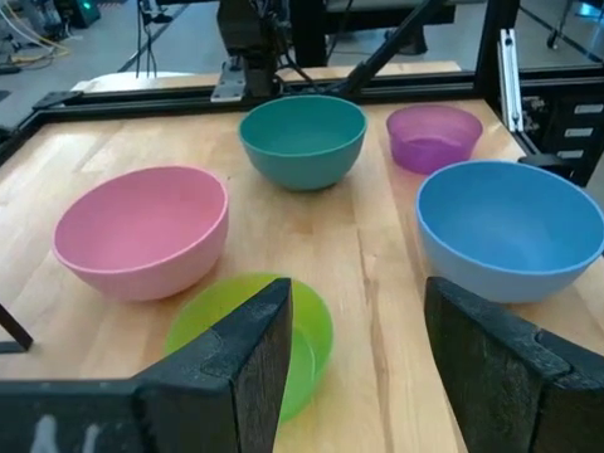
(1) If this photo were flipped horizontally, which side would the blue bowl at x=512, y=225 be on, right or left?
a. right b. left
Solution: b
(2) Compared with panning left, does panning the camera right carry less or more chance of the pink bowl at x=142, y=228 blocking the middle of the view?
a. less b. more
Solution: a
